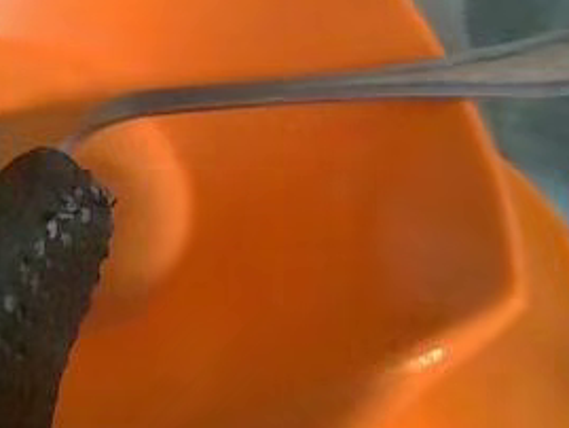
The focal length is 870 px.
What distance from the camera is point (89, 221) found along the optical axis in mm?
96

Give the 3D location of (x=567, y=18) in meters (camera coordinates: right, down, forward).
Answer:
(0.152, -0.104, 0.440)

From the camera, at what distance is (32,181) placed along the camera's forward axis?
0.303 feet

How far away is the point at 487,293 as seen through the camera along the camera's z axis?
0.15 m

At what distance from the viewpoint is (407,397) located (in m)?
0.13

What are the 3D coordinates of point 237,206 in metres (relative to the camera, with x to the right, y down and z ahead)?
(-0.011, -0.002, 0.211)

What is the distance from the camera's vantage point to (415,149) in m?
0.19

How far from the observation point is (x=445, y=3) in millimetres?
357

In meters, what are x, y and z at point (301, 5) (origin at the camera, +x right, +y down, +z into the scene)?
(0.005, -0.055, 0.220)

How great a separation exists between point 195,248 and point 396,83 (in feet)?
0.21

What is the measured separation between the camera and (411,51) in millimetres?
204

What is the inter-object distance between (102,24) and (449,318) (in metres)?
0.13

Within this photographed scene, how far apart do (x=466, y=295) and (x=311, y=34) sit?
0.299ft

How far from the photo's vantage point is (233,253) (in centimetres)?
20.4

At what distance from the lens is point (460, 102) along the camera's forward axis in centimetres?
19.0
